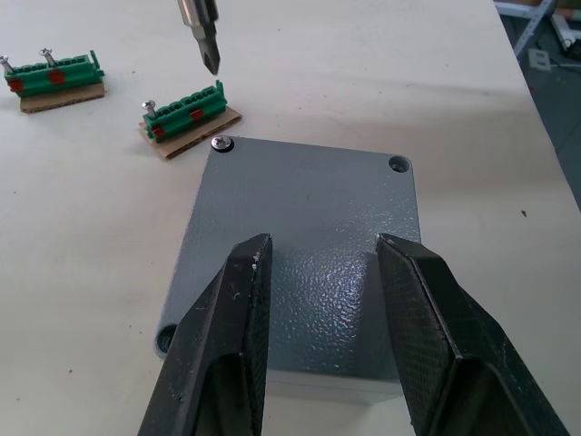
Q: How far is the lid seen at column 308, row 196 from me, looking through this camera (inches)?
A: 4.5
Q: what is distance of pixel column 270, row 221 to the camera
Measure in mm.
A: 109
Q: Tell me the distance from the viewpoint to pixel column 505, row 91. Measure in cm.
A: 24.6
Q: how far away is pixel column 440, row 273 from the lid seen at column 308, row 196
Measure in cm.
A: 5.3
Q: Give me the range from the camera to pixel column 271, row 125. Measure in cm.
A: 21.2
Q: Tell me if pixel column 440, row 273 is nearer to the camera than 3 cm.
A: no
